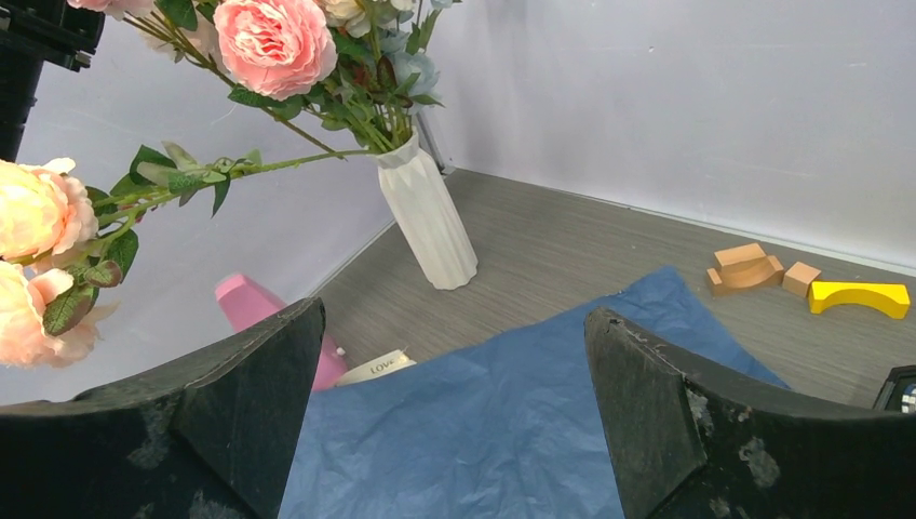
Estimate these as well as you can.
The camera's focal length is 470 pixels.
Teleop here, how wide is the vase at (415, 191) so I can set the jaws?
77 mm.

